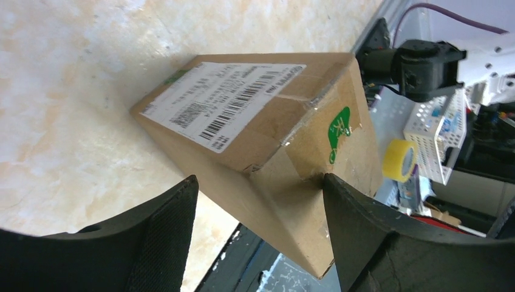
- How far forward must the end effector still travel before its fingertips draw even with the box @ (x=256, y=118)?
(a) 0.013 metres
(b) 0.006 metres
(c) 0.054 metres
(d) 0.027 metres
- (d)
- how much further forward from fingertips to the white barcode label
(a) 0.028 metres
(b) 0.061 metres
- (b)
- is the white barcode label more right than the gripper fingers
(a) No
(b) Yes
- (a)
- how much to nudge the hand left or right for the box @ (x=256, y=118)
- left by 0.003 metres
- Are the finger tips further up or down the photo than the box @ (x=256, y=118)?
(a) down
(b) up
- (a)
